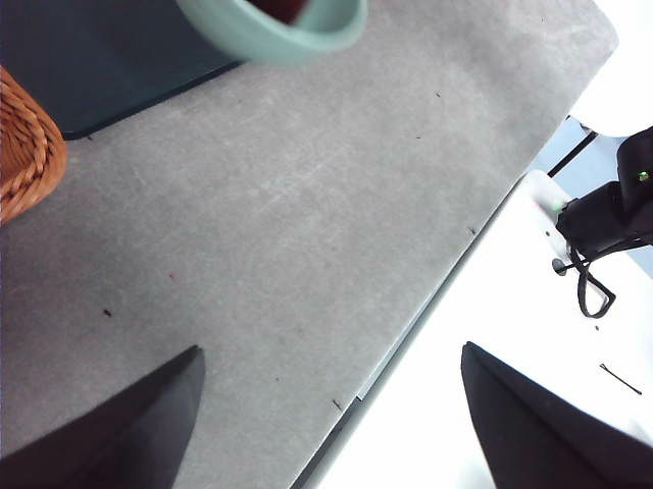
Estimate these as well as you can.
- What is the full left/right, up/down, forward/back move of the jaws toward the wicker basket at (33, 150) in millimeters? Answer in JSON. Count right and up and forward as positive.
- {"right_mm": -154, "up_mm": 33, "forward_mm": 134}
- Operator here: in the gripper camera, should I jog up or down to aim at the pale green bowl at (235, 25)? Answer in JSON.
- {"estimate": "up"}
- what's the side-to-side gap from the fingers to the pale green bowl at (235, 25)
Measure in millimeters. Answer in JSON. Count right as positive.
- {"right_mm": -47}
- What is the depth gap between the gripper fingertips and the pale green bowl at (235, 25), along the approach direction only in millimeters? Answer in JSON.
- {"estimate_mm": 134}
